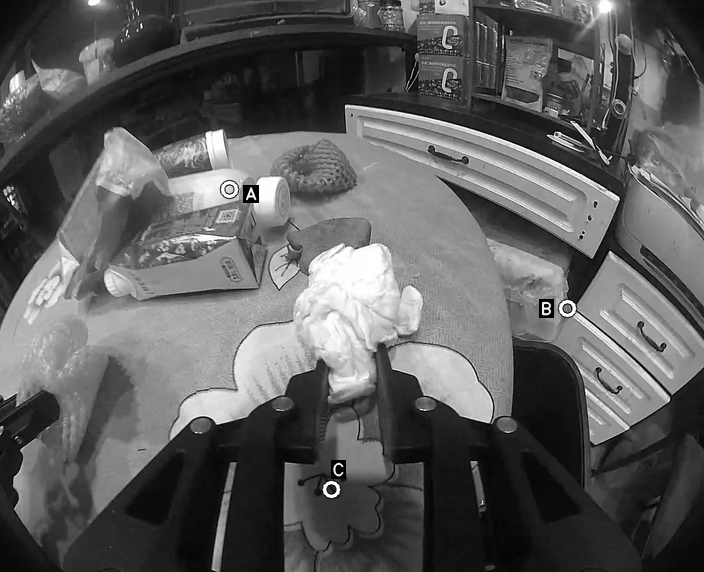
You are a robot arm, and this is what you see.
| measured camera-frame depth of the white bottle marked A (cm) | 17.1 |
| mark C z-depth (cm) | 8.7 |
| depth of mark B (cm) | 45.9 |
